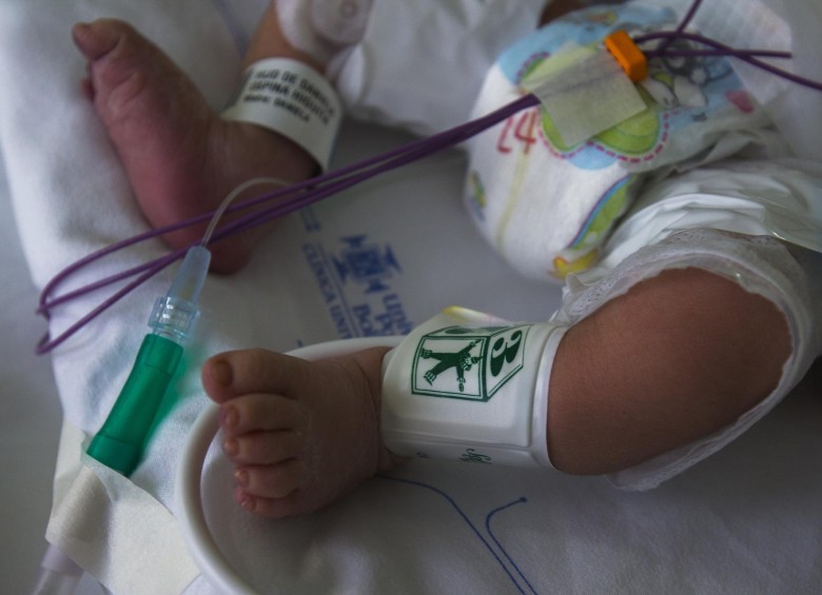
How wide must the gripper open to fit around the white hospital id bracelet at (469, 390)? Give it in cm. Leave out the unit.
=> 3.7
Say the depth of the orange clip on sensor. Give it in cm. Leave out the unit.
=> 32.1
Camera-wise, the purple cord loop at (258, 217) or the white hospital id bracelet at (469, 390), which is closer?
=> white hospital id bracelet
